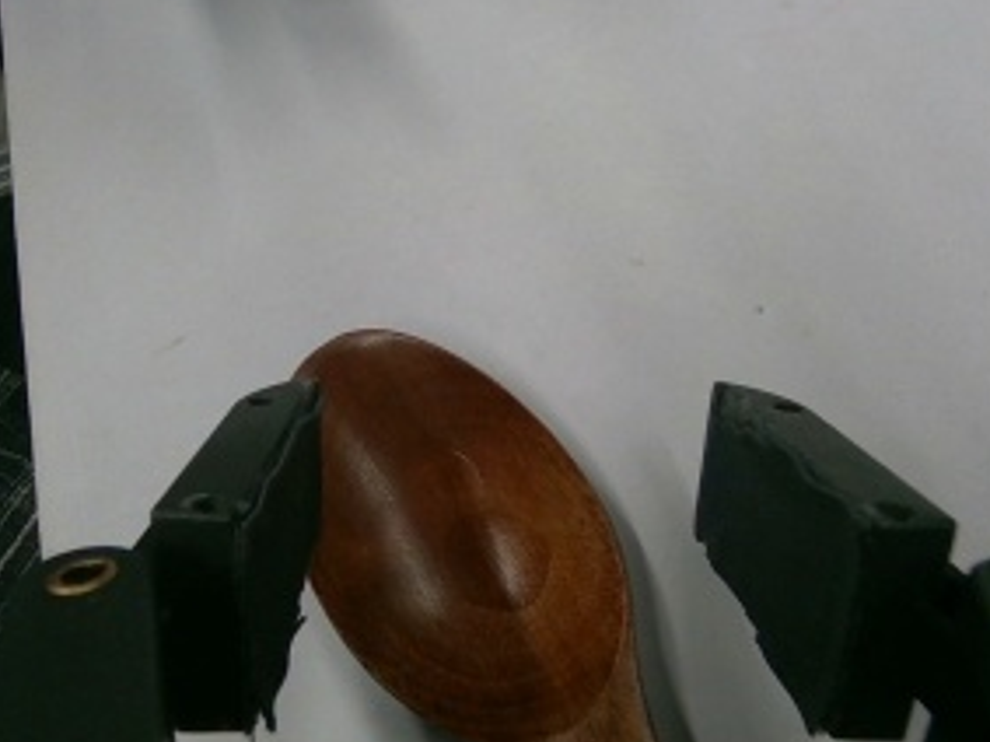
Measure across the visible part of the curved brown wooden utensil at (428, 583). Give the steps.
True span ≈ 4.1 cm
Opposite edges: (326, 608), (615, 539)
Span in pixels = sqrt((615 - 326)^2 + (608 - 539)^2) = 297 px
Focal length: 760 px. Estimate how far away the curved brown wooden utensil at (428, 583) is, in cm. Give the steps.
Depth = focal length * true span / span in pixels = 760 * 4.1 / 297 = 10.5 cm
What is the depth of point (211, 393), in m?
0.139
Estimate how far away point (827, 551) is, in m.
0.067
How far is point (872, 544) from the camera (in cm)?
6.2
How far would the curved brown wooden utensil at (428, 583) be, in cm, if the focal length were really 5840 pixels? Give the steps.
Depth = focal length * true span / span in pixels = 5840 * 4.1 / 297 = 80.6 cm
